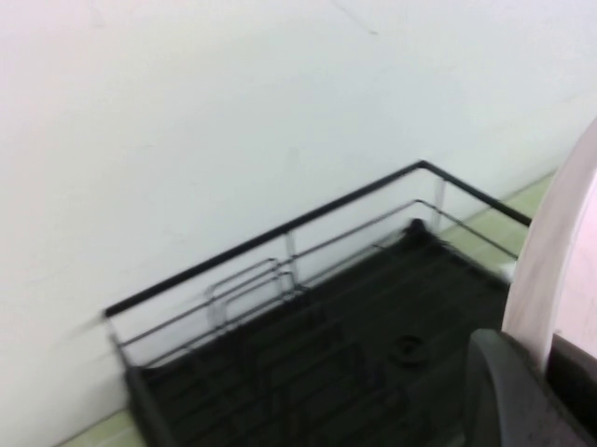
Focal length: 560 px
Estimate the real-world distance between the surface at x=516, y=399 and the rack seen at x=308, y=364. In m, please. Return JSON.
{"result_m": 0.546}

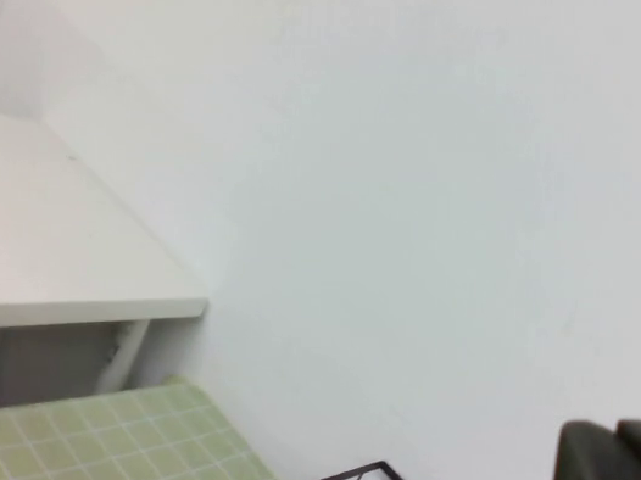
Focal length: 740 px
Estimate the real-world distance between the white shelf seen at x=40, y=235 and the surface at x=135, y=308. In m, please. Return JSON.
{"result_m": 0.176}

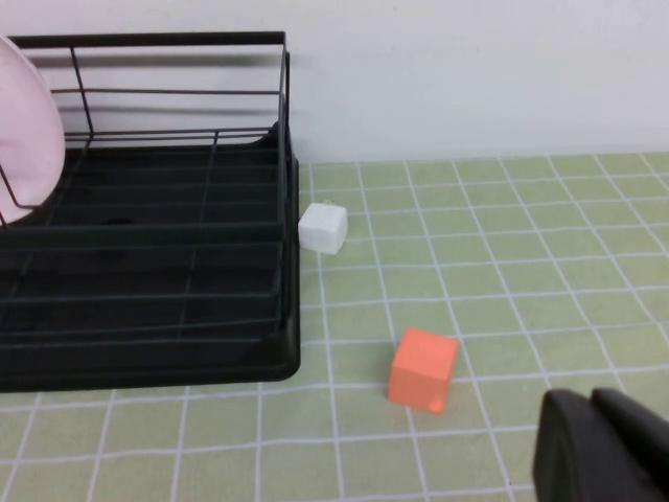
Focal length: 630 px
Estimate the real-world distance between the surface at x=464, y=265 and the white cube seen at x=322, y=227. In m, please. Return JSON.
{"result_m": 0.117}

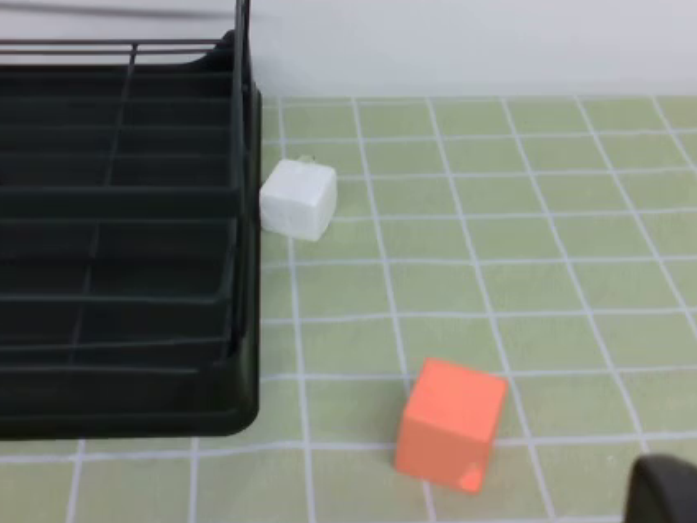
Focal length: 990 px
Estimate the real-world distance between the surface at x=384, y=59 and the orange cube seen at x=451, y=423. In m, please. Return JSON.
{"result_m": 0.333}

